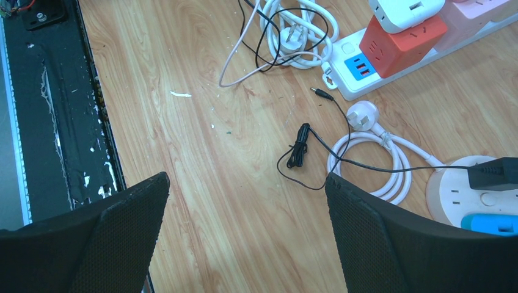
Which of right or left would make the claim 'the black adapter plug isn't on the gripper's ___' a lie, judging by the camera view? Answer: Right.
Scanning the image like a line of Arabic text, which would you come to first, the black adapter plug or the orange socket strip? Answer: The black adapter plug.
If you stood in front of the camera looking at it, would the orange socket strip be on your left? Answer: Yes.
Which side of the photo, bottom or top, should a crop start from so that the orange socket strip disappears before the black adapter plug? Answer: Top.
